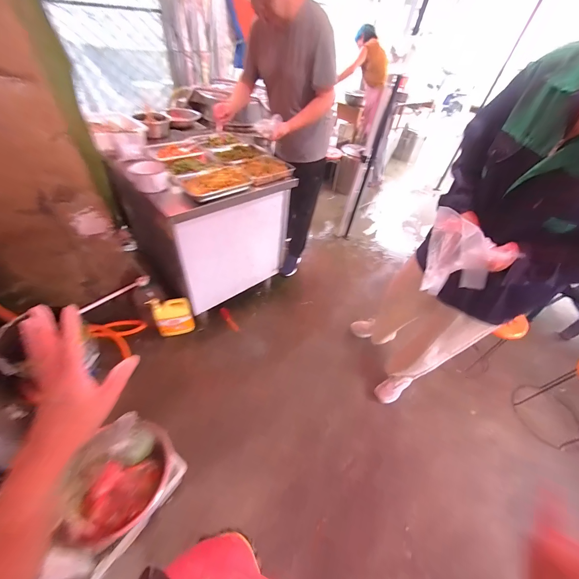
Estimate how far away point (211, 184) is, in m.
1.23
